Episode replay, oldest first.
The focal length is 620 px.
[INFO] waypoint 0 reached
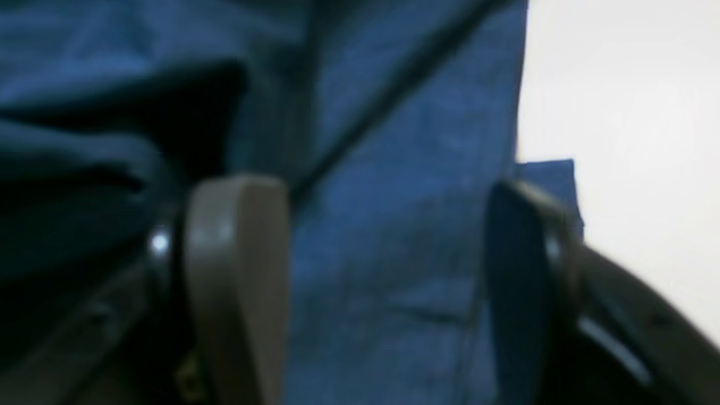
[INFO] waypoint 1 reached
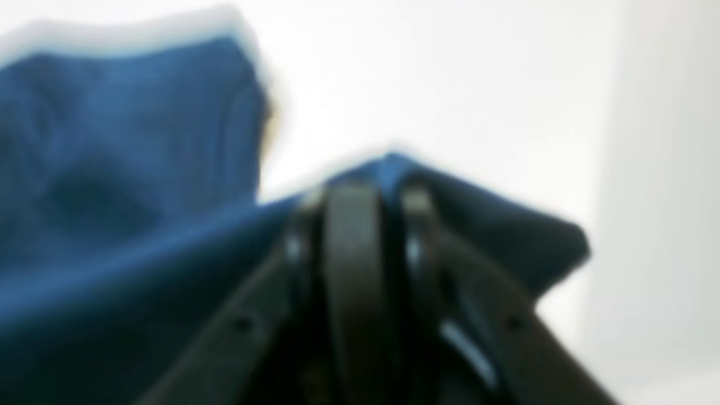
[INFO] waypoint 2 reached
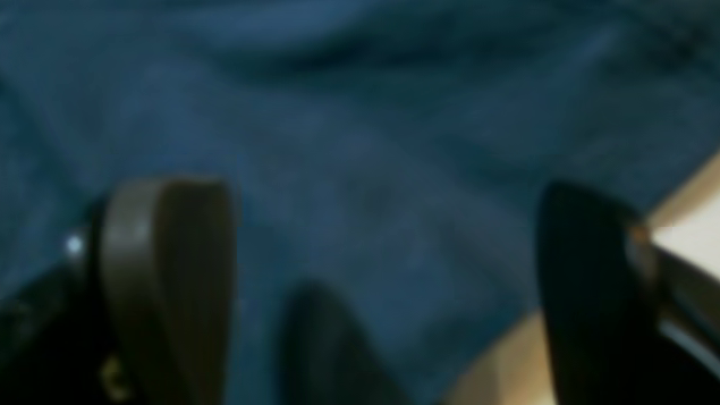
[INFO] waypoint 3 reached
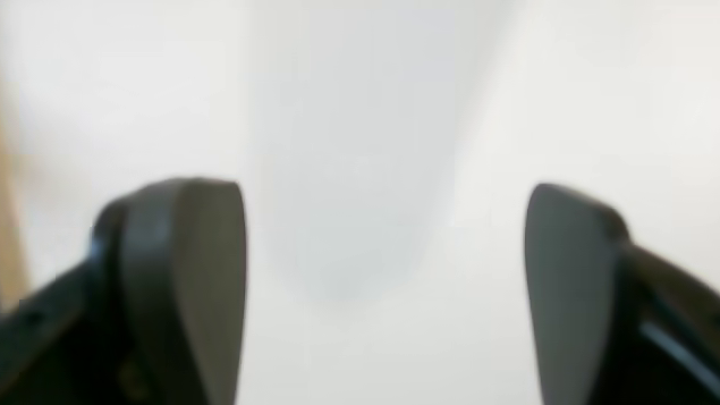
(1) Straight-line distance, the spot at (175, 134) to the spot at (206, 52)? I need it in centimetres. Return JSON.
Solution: {"answer_cm": 3.6}
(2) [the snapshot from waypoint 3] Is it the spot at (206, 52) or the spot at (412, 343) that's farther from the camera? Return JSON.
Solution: {"answer": "spot at (206, 52)"}
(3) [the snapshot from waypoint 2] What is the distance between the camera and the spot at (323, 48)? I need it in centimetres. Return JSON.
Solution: {"answer_cm": 15.3}
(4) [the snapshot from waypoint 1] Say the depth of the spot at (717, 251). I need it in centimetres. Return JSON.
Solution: {"answer_cm": 30.8}
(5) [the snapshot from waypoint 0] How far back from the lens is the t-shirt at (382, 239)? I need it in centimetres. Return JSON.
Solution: {"answer_cm": 21.2}
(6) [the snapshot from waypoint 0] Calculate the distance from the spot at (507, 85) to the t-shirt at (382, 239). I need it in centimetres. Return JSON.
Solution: {"answer_cm": 7.3}
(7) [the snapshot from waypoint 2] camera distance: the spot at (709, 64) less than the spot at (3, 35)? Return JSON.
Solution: {"answer": true}
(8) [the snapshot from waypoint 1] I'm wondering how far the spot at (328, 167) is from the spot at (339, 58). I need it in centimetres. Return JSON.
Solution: {"answer_cm": 6.6}
